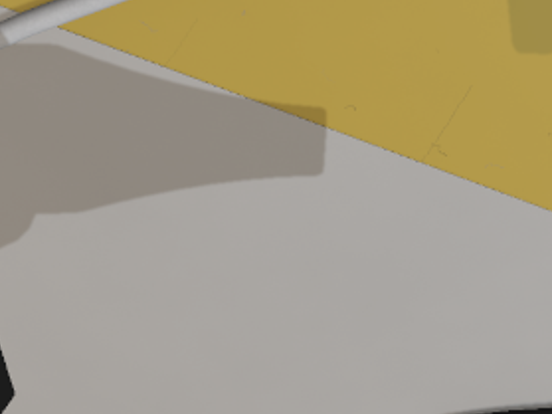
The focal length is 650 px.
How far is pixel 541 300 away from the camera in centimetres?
17.5

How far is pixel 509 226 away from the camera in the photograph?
160mm

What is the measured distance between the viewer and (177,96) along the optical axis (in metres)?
0.149

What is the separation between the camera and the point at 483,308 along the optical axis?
0.179 meters

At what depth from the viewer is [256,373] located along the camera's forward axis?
0.205 meters

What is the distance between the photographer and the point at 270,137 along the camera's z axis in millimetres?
153

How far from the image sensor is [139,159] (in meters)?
0.161

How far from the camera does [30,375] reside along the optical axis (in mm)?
215
